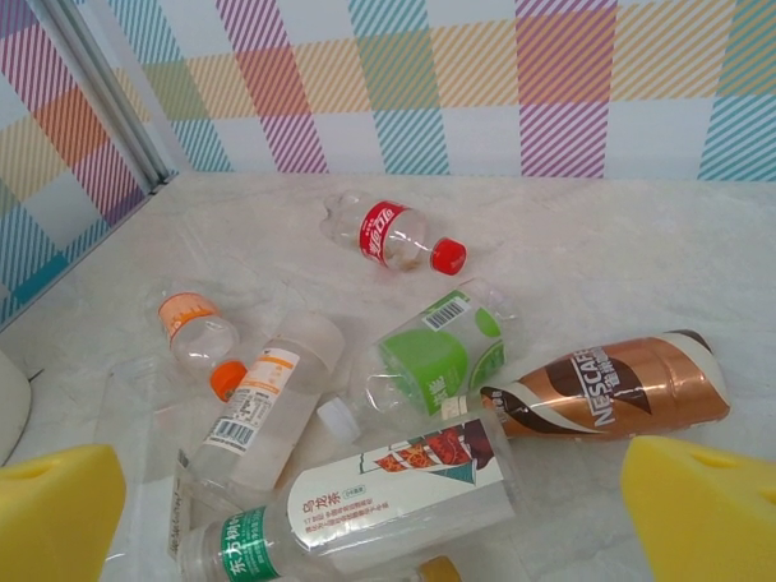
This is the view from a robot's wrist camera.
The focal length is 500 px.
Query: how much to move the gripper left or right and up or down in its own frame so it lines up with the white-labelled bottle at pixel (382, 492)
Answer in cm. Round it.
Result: You'd move 1 centimeter right and 15 centimeters down.
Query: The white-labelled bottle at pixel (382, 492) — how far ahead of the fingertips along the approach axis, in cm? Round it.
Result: It's 12 centimeters.
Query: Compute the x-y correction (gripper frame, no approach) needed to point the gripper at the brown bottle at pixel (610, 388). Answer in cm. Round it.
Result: Go 14 centimeters right and 12 centimeters down.
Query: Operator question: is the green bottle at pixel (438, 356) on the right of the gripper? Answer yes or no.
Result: yes
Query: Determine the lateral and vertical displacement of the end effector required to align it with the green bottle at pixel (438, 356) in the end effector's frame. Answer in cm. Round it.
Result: Go 5 centimeters right and 13 centimeters down.
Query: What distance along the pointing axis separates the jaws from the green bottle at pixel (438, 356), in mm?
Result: Something like 216 millimeters.
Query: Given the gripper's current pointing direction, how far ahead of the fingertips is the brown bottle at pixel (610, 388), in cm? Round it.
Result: Estimated 17 centimeters.
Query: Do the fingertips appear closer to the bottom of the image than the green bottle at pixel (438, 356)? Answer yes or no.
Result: Yes.
